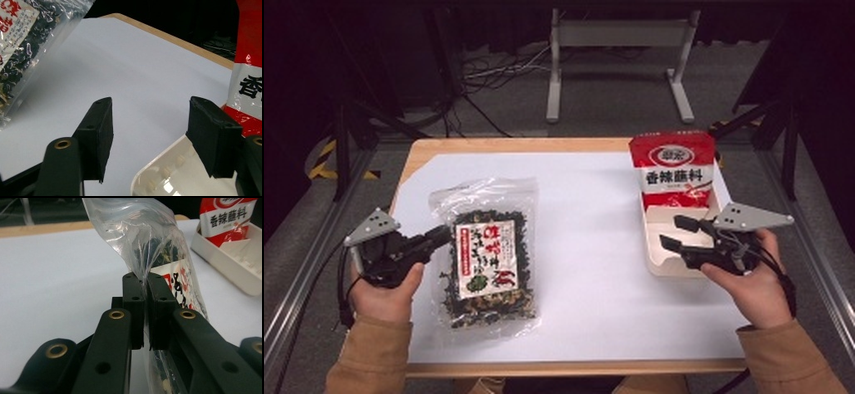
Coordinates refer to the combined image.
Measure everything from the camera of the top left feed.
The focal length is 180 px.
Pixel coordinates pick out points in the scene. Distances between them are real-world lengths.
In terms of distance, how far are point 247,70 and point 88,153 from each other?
23.2cm

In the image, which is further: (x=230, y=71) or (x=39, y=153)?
(x=230, y=71)

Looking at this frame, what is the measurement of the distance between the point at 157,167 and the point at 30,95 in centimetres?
26.6

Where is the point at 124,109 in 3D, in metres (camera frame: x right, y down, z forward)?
(-0.011, 0.019, 0.313)

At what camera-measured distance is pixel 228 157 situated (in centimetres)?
7.2

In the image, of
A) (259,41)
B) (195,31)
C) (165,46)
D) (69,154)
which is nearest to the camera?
(69,154)

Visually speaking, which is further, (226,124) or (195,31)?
(195,31)

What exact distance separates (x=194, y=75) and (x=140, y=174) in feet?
0.91

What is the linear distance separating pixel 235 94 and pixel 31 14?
1.008 feet

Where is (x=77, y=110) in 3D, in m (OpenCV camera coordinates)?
(-0.091, 0.022, 0.308)

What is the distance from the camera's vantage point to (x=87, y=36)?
0.51 metres

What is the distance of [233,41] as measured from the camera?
6.467ft

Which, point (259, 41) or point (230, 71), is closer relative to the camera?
point (259, 41)

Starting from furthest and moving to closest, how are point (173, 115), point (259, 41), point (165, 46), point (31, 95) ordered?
point (165, 46) → point (31, 95) → point (173, 115) → point (259, 41)

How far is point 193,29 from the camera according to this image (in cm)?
163.3

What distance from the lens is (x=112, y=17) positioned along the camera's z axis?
25.71 inches

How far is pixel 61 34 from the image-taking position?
0.865 feet

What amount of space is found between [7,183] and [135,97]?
28.0cm

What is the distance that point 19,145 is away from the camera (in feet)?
0.85

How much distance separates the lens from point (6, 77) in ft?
0.92

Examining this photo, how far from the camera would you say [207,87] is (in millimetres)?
360

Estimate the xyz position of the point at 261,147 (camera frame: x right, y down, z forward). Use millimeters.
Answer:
(46, 18, 62)

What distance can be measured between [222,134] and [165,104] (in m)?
0.26
